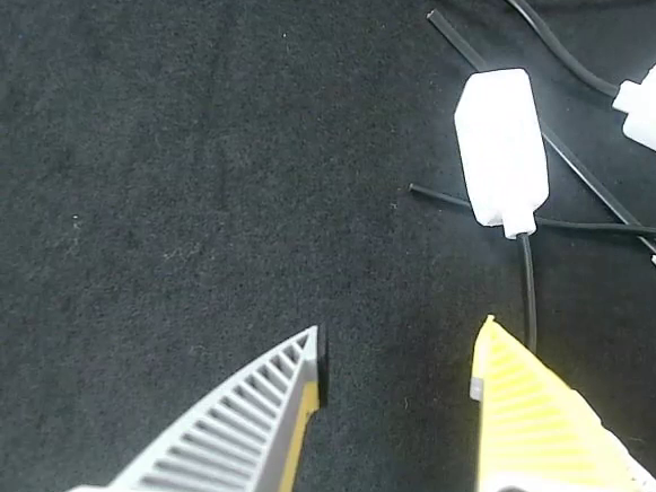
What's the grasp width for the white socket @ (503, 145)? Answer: Close to 1.1 inches.
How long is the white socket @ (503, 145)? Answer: 2.3 inches or so.
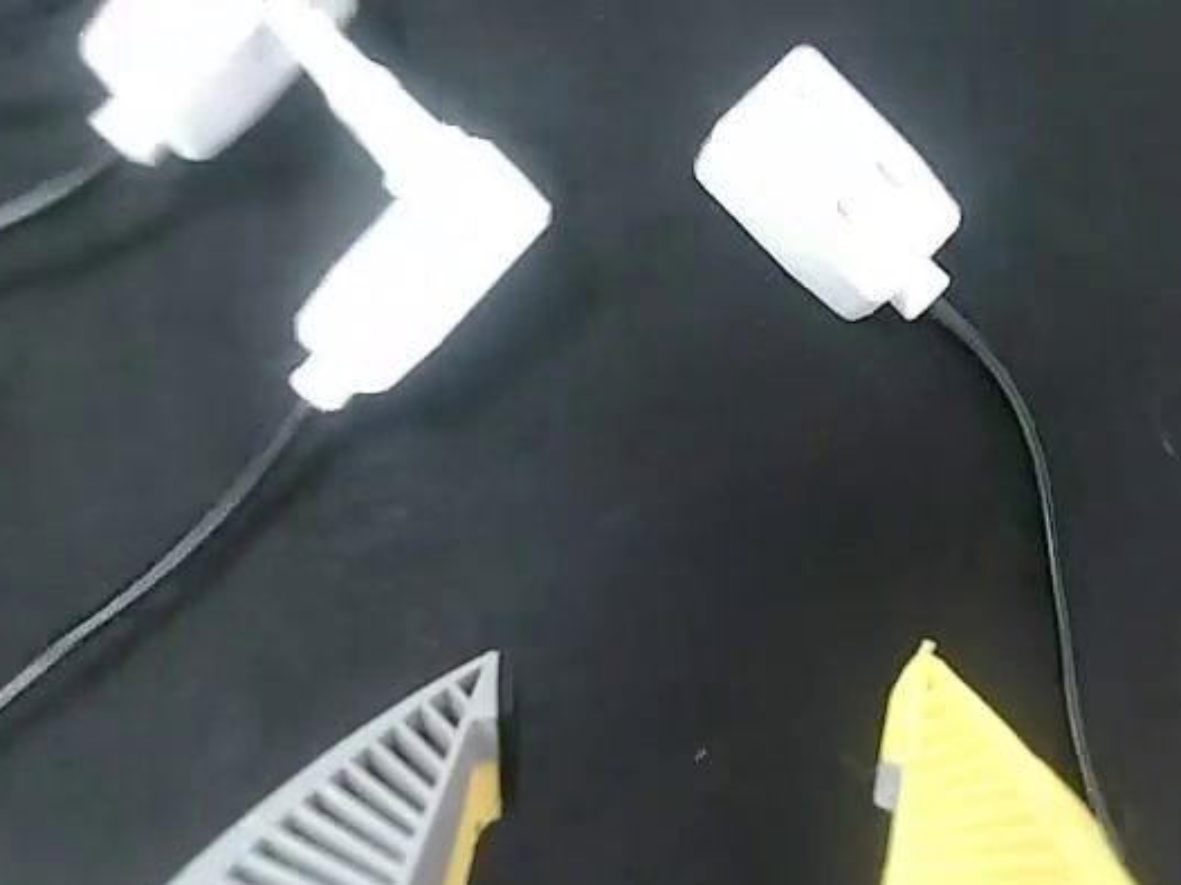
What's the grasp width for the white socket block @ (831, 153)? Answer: Close to 1.4 inches.
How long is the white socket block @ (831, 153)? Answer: 2.3 inches or so.
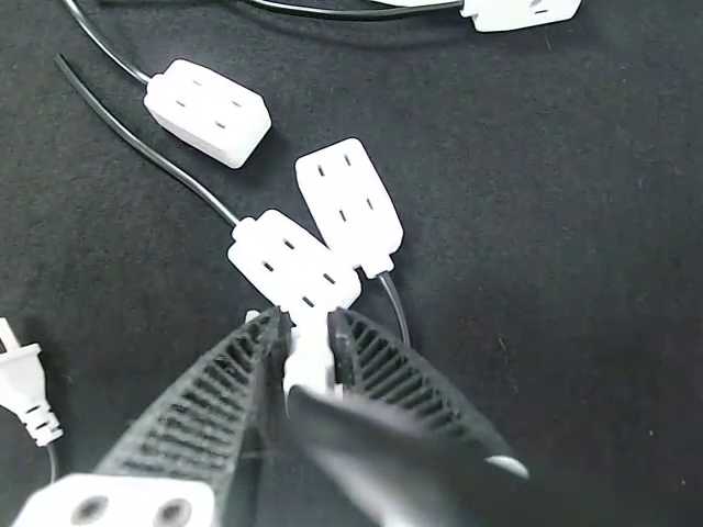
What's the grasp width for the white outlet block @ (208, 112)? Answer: Close to 1.3 inches.
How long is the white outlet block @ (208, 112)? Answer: 2.2 inches or so.
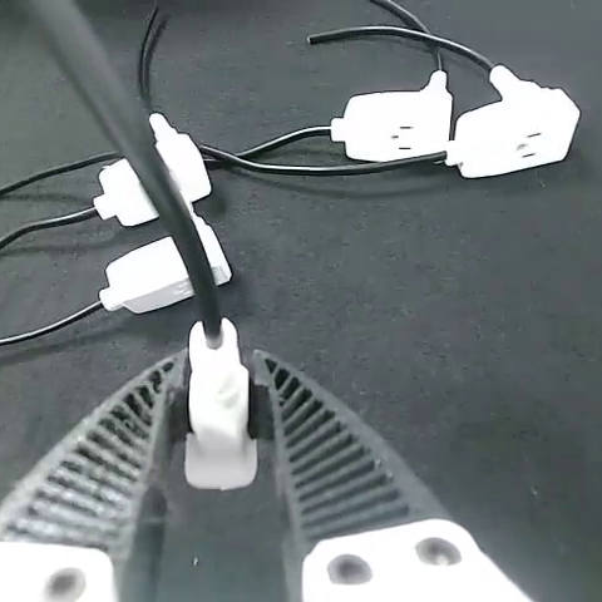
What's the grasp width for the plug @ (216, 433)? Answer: Close to 0.5 inches.
